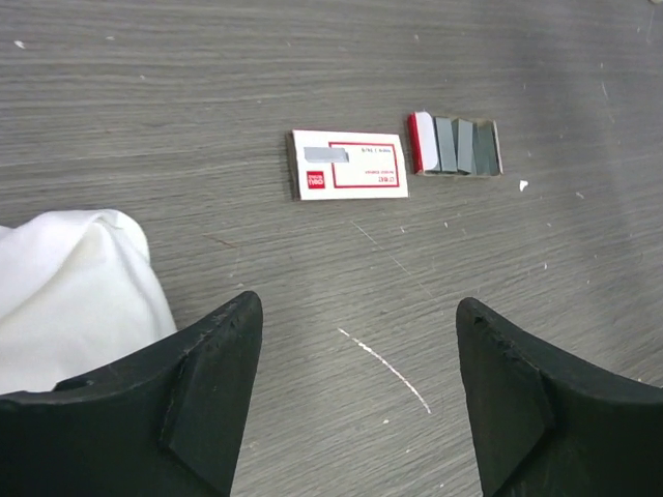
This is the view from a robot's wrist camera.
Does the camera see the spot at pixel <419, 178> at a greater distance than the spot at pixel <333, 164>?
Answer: Yes.
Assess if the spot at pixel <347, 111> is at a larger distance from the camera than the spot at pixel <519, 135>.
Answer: No.
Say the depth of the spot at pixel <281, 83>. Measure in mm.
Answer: 256
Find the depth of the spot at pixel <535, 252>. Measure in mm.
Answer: 320
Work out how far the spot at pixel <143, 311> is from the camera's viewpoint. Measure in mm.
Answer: 194
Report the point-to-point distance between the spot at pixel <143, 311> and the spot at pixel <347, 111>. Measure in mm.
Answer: 161
